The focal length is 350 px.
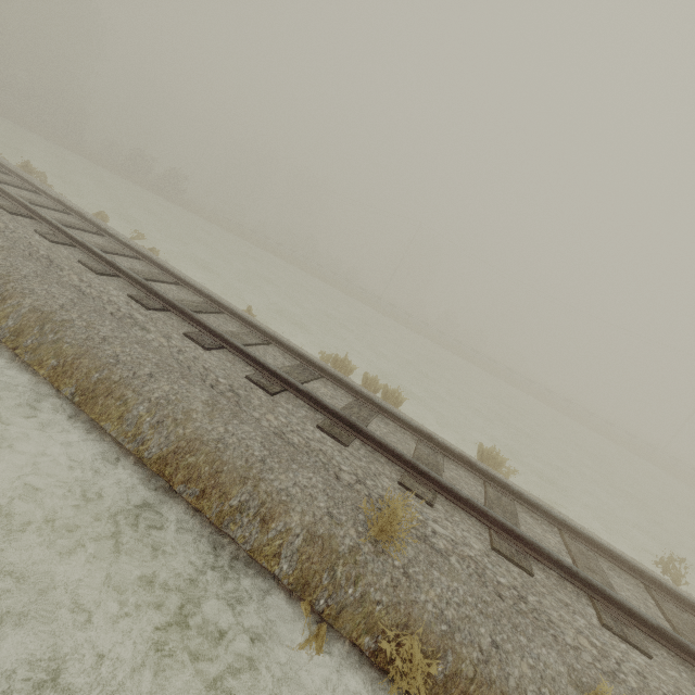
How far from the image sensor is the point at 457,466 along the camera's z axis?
649 cm

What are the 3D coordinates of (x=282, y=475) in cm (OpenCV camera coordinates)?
(-77, 152, 414)

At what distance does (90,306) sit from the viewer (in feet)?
18.4

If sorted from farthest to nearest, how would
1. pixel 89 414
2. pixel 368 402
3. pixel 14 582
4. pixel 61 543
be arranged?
pixel 368 402 > pixel 89 414 > pixel 61 543 > pixel 14 582

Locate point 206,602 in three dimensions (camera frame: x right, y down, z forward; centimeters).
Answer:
(-136, 246, 336)

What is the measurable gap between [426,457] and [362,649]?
10.3 ft

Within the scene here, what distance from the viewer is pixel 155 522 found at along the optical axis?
12.2ft

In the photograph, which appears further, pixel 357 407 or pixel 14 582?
pixel 357 407

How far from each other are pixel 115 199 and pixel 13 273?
2133 centimetres

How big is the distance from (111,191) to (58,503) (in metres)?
27.7

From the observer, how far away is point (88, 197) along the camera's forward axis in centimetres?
1911

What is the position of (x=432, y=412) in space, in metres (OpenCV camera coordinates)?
(3.41, 2.58, 13.89)

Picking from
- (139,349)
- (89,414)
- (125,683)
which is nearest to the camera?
(125,683)

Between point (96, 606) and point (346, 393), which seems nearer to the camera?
point (96, 606)

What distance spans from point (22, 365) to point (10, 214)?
16.0ft

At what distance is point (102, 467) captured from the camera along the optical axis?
3.97 metres

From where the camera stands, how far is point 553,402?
3234 cm

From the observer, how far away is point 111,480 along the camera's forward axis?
12.8ft

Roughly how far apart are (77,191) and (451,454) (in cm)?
2331

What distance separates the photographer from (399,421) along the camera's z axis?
6836 millimetres

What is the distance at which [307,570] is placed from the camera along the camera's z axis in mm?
3508

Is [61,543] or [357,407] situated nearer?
[61,543]
